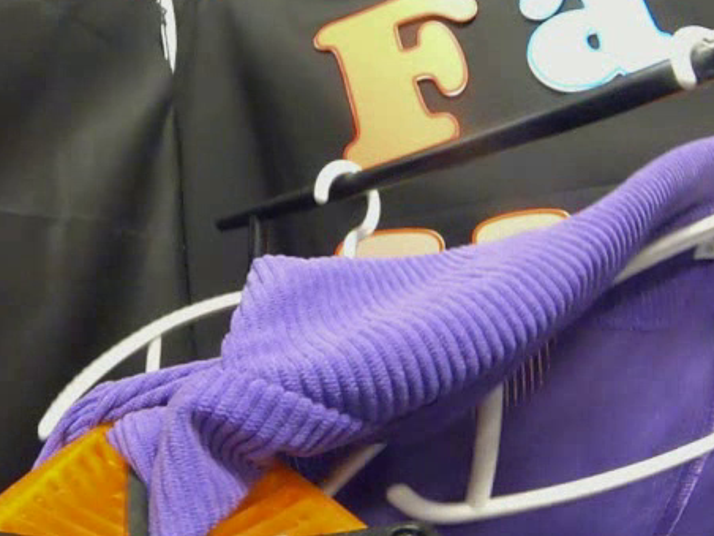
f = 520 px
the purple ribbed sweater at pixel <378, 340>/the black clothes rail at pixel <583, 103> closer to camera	The purple ribbed sweater
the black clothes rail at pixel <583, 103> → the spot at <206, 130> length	0.750 m
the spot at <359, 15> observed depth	0.741 m
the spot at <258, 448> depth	0.110 m
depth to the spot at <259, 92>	0.809 m
